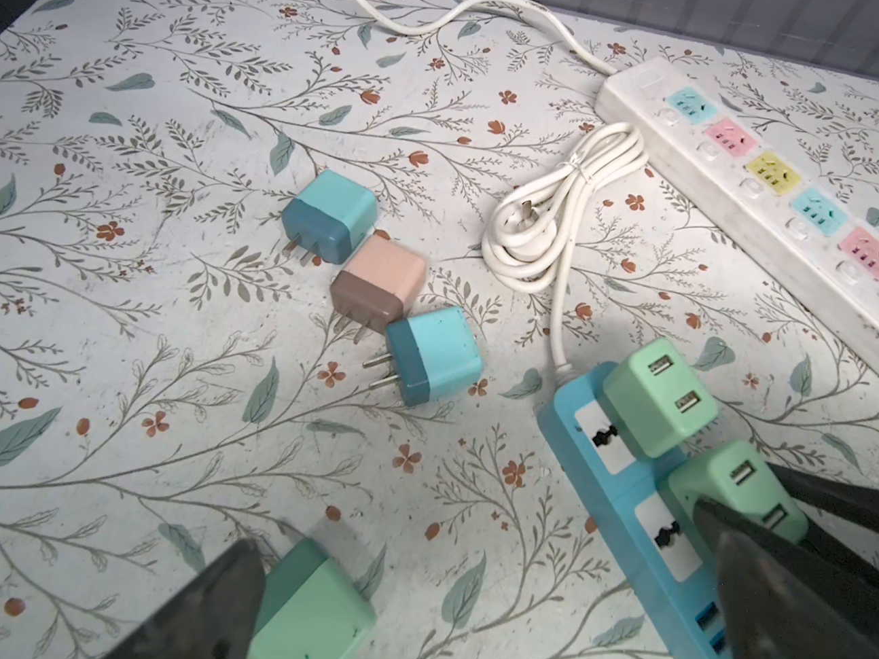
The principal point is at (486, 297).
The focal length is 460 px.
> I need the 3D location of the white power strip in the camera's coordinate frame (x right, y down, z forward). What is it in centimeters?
(25.7, -0.6, 30.8)
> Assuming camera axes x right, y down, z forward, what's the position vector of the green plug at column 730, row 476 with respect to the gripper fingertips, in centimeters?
(9.8, 1.5, 9.0)
